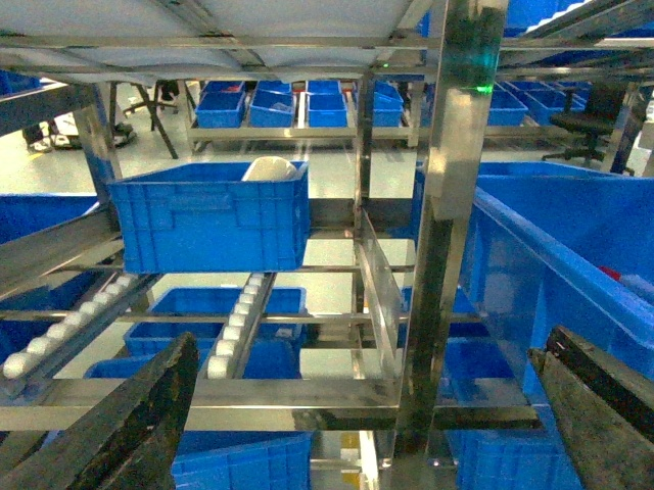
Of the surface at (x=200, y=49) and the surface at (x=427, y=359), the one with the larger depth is the surface at (x=200, y=49).
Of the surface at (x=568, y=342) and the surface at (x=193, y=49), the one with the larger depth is the surface at (x=193, y=49).
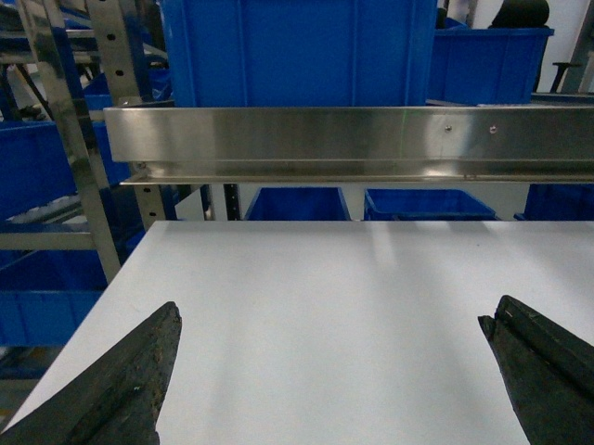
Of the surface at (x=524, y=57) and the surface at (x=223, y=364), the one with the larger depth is the surface at (x=524, y=57).
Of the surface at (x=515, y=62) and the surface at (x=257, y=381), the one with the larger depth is the surface at (x=515, y=62).
